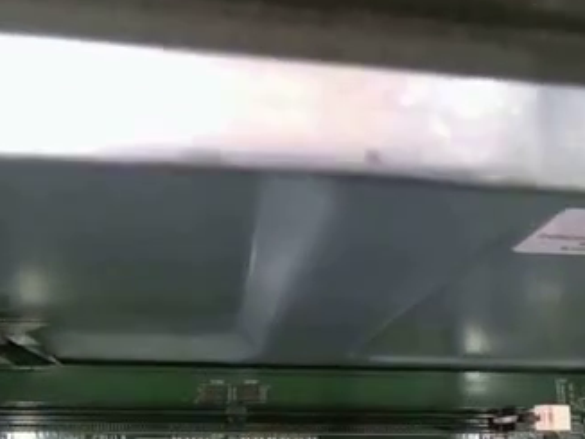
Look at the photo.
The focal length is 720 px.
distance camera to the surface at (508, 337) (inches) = 5.7
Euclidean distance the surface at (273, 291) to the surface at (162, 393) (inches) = 2.9
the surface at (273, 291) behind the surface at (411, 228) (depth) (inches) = 1.2
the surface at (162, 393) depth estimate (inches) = 7.0
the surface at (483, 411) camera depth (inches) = 7.2
